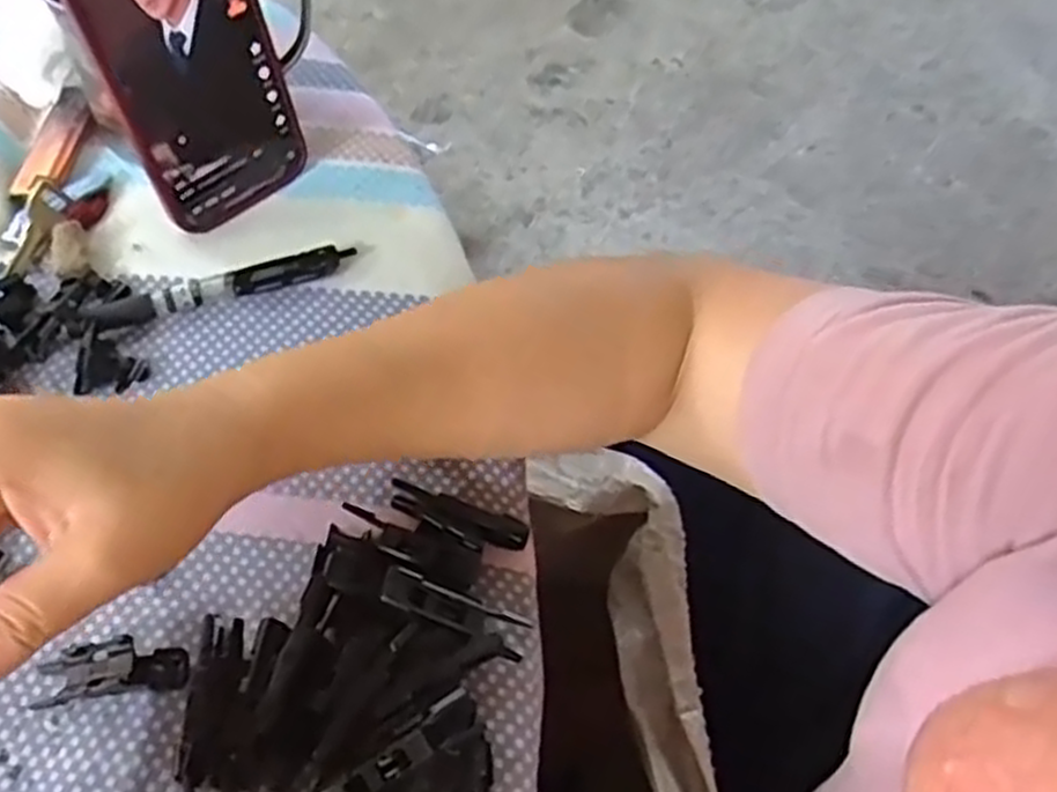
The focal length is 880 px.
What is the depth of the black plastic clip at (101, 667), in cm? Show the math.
Edge pixels: (42, 676), (190, 656)
Physical size ≈ 5.2 cm
Size in pixels = √((190 − 42)² + (676 − 656)²) = 149 px
Depth = focal length × physical size / size in pixels = 880 × 5.2 / 149 = 30.7 cm
